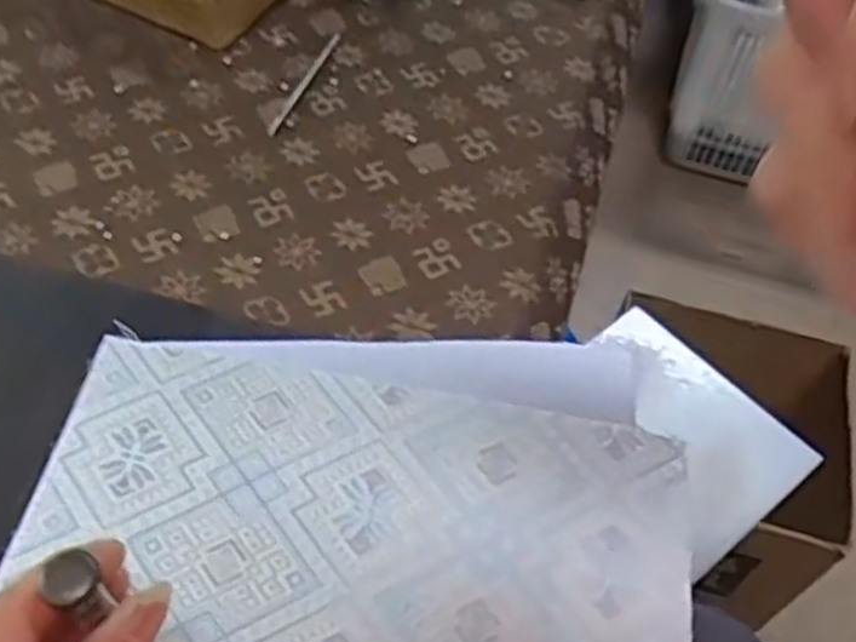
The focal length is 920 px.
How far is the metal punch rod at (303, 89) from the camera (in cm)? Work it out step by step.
Opposite edges: (339, 32), (268, 136)
Real size: about 7.5 cm
Size in pixels = sqrt((339 - 268)^2 + (136 - 32)^2) = 126 px
Distance from the camera = focal length * real size / size in pixels = 920 * 7.5 / 126 = 54.8 cm
